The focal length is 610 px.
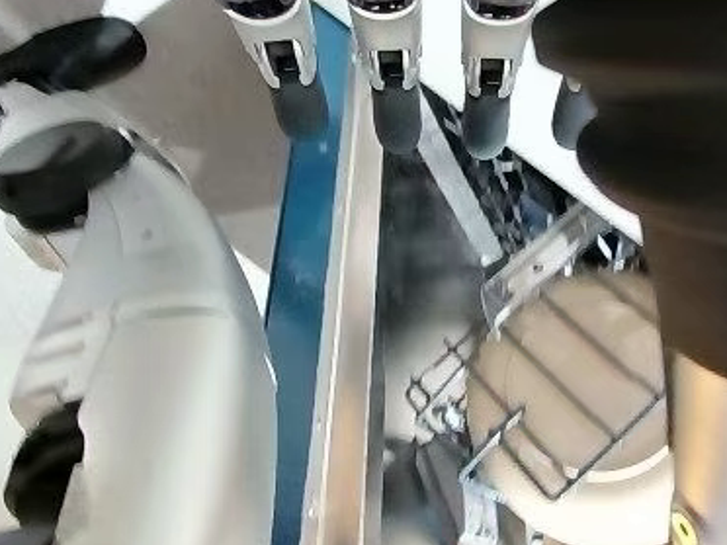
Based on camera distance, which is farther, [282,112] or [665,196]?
[282,112]

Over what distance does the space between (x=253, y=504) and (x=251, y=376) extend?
5.6 cm

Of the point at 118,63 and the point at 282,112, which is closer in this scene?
the point at 282,112

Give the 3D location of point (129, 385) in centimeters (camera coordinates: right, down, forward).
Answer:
(-9.3, 4.6, 26.2)

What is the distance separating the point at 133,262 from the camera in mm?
323

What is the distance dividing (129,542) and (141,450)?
3.4 centimetres

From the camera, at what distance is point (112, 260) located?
12.98 inches

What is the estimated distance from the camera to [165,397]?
256 mm

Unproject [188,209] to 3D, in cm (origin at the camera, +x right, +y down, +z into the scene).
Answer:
(-9.6, -3.5, 35.8)

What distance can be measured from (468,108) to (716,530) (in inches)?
5.04

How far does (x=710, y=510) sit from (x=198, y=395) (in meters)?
0.206

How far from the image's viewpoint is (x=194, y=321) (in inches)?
11.24

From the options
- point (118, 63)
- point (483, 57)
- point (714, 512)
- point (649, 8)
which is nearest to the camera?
point (649, 8)

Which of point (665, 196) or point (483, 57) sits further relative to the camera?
point (483, 57)

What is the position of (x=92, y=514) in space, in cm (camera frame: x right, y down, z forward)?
(-9.1, 8.3, 22.3)

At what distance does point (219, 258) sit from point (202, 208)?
5.6 centimetres

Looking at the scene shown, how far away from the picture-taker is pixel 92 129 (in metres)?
0.448

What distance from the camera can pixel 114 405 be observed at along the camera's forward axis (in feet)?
0.839

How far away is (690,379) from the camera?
0.264ft

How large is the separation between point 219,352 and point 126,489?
0.218 feet

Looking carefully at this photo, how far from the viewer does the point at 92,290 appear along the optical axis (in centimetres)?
31.4

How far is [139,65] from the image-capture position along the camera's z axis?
0.768 meters

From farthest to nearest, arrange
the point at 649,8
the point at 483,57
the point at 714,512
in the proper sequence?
1. the point at 483,57
2. the point at 714,512
3. the point at 649,8
